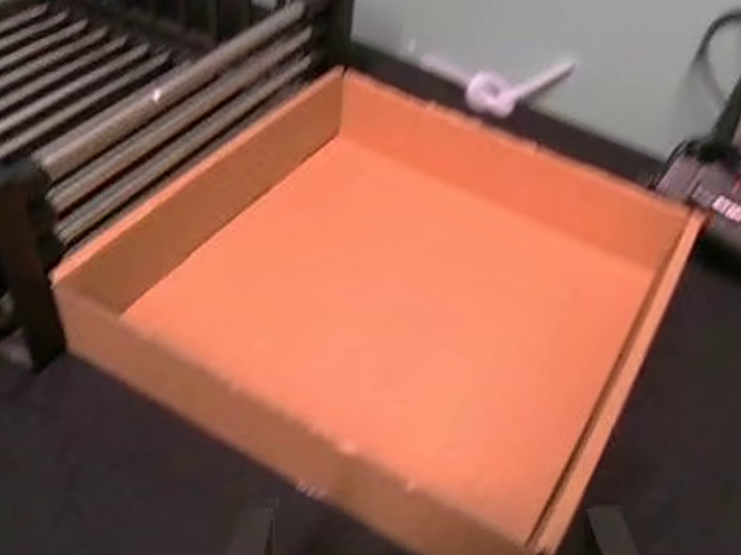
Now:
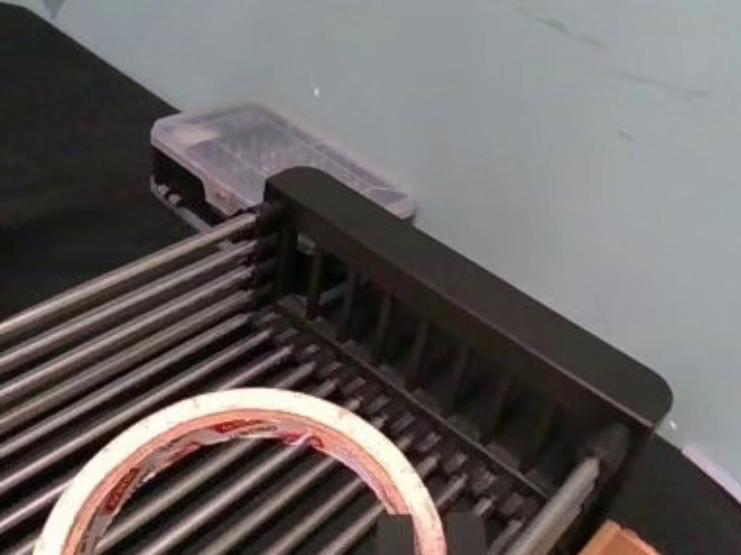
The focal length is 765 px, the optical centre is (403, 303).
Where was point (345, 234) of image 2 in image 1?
out of view
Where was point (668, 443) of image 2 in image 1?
[410, 60]
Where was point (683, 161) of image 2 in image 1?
out of view
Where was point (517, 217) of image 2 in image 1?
out of view
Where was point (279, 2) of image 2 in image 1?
out of view
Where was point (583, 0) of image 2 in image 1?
out of view
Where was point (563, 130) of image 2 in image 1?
out of view
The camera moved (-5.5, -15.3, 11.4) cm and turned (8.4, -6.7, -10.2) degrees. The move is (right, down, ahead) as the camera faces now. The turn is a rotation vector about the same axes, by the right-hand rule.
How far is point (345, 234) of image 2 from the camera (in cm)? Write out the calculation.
Match in image 1: out of view, so can't triangulate
Estimated depth ≈ 35.5 cm
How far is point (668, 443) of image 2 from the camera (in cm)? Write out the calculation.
Match in image 1: (410, 60)
Lens distortion: small
With the camera's turn undone = (410, 60) rotated by (-8.4, 6.7, 10.2) degrees = (530, 189)
Disparity in y = 189 − 443 = -254 px
Pixels from centre = 189 − 303 = -114 px
Depth = (focal length × move down − pixels from centre × move ahead) / disparity = (765 × (-15.3) − (-114) × 11.4) / (-254) = (-11704.5 − (-1299.6)) / (-254) = -10404.9 / (-254) = 41.0 cm
